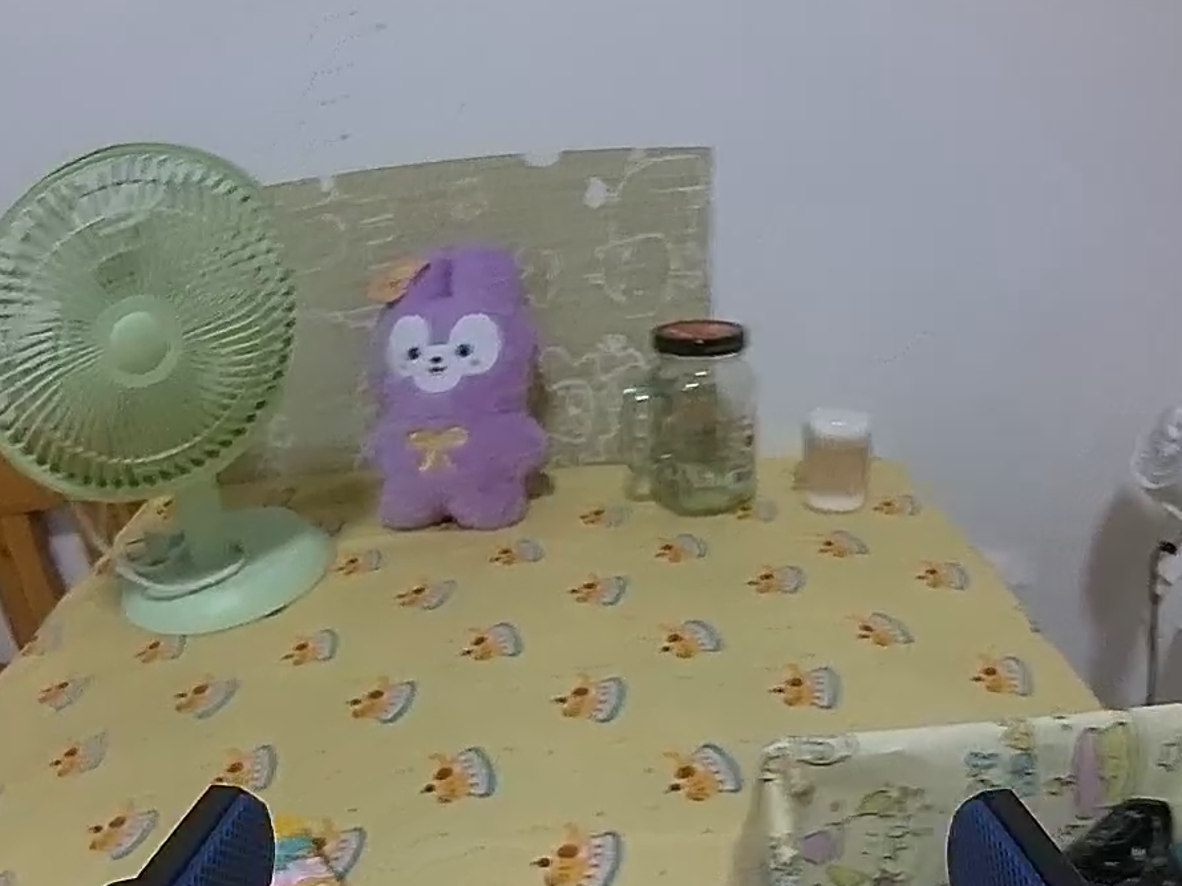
Moving the patterned storage box at (847,824) over to the purple plush toy requires a horizontal shift in the frame to the left.
Sliding the purple plush toy over to the patterned storage box at (847,824) would move it in the image in this vertical direction: down.
Compared with the purple plush toy, the patterned storage box at (847,824) is, in distance from the camera, closer.
